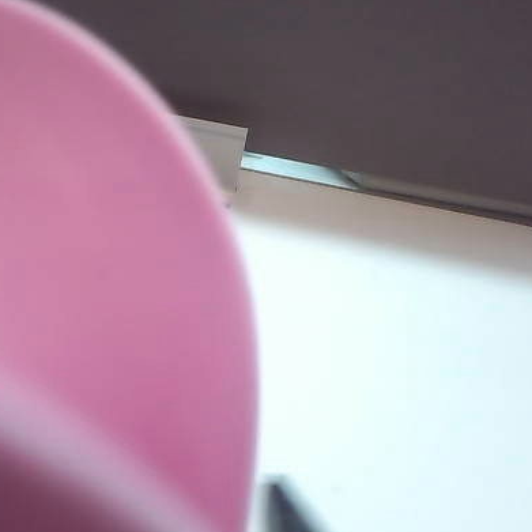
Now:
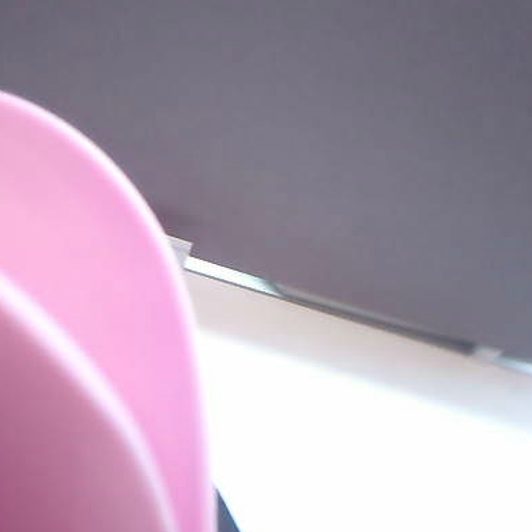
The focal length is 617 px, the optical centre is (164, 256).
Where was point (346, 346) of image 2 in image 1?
[441, 227]
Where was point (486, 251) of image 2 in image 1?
out of view
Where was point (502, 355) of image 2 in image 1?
out of view
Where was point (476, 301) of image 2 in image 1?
out of view
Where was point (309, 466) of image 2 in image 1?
[390, 327]
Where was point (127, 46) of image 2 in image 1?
out of view
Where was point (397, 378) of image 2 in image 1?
[505, 255]
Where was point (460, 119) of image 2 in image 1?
out of view
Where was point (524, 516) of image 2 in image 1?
out of view
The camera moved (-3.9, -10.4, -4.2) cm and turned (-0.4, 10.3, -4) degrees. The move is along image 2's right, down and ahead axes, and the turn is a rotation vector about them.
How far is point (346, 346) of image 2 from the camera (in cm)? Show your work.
Same point in image 1: (441, 227)
Lens distortion: small
Corrected for the turn = (441, 227) rotated by (0.4, -10.3, 4) degrees = (318, 239)
Parallax in y = 239 - 346 = -107 px
Pixels from centre = 239 - 256 = -17 px
Depth = (focal length · move down - pixels from centre · move ahead) / parallax = (617 · (-10.4) - (-17) · (-4.2)) / (-107) = (-6416.8 - 71.4) / (-107) = -6488.2 / (-107) = 60.6 cm
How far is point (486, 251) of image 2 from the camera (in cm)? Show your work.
Same point in image 1: out of view, so can't triangulate
Estimated depth ≈ 56.9 cm
